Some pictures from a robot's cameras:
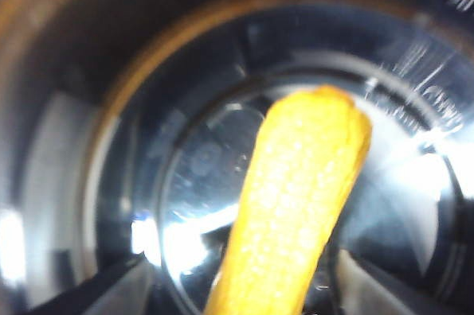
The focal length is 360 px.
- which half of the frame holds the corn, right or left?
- right
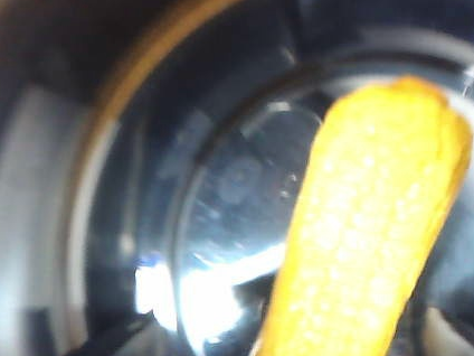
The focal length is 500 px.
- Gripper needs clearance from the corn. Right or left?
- left
